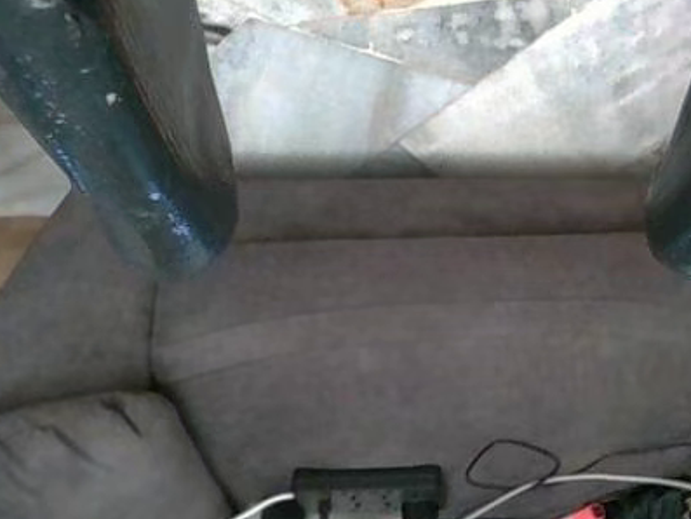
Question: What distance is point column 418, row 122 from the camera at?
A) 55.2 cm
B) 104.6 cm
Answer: B) 104.6 cm

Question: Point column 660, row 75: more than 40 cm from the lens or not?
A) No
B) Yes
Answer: B) Yes

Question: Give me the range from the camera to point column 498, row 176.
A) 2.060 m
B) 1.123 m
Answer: B) 1.123 m

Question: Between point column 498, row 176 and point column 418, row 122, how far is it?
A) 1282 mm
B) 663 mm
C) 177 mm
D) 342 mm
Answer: C) 177 mm

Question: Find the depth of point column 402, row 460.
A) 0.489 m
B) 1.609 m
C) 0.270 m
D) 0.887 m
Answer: D) 0.887 m

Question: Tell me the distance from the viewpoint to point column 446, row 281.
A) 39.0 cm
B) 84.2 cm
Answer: B) 84.2 cm

